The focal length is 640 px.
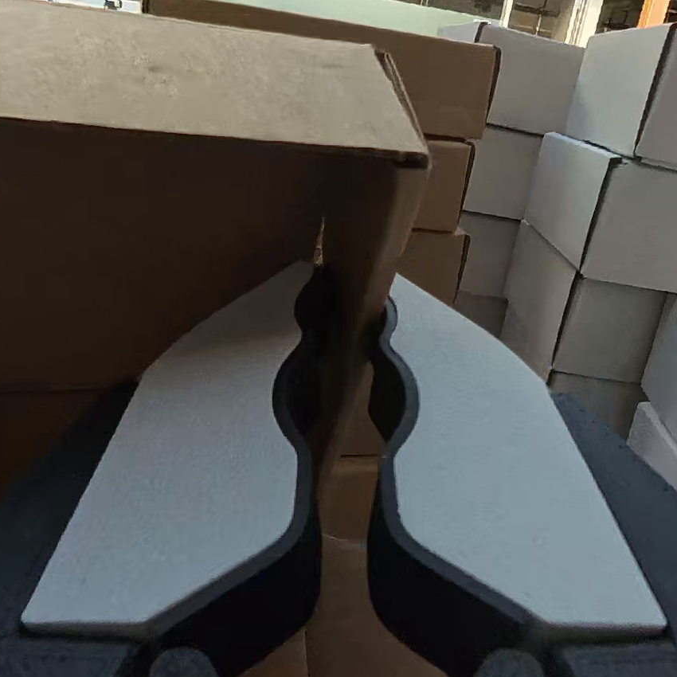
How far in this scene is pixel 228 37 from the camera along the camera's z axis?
105mm

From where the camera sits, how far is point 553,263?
33.8cm

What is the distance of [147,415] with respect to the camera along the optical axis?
0.297 ft

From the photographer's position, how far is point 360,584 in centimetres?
23.0

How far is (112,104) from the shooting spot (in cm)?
8.7

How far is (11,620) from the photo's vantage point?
0.07m

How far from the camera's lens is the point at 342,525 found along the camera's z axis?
32.7cm

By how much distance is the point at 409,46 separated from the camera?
0.27m
